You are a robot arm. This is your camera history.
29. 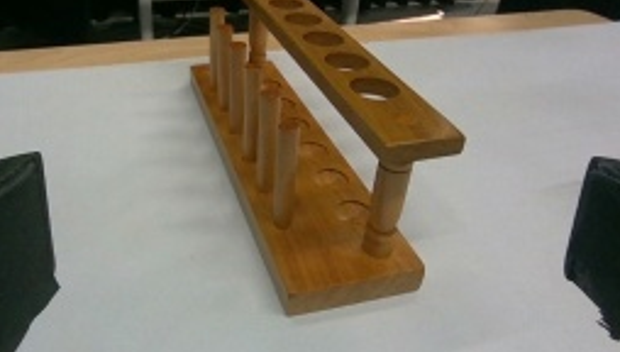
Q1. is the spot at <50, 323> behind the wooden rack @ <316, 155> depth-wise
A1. no

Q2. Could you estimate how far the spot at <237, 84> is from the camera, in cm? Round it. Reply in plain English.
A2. 31 cm, roughly.

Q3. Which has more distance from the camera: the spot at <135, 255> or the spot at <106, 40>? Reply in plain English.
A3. The spot at <106, 40> is further away.

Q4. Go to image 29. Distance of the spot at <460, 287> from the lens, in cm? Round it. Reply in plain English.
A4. Looks like 27 cm.

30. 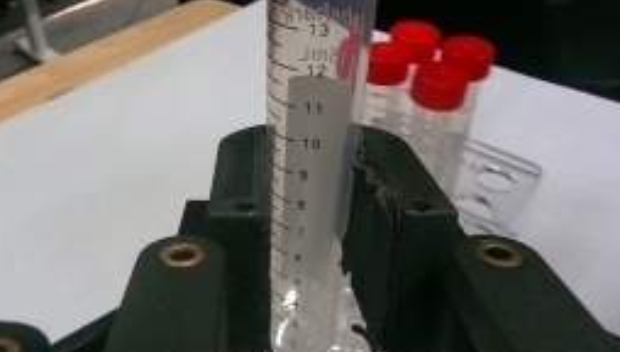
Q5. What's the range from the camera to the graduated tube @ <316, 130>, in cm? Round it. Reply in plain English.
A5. Maybe 8 cm.

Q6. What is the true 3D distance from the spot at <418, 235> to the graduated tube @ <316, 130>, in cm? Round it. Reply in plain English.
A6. About 2 cm, straight-line.

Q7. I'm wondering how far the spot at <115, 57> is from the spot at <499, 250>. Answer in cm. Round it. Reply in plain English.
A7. Roughly 51 cm in a straight line.

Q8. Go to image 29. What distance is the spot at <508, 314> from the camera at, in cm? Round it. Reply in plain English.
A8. That's 26 cm.

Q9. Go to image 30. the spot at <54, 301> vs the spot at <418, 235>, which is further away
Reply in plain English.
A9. The spot at <54, 301> is farther.

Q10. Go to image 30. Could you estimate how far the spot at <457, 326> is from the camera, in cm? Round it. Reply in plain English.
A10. It's roughly 7 cm from the lens.

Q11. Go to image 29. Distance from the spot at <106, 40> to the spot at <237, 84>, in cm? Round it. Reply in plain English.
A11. Close to 185 cm.

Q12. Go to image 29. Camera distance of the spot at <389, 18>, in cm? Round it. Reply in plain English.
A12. Its depth is about 245 cm.

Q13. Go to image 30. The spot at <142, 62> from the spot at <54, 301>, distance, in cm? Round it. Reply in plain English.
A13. Just about 26 cm.

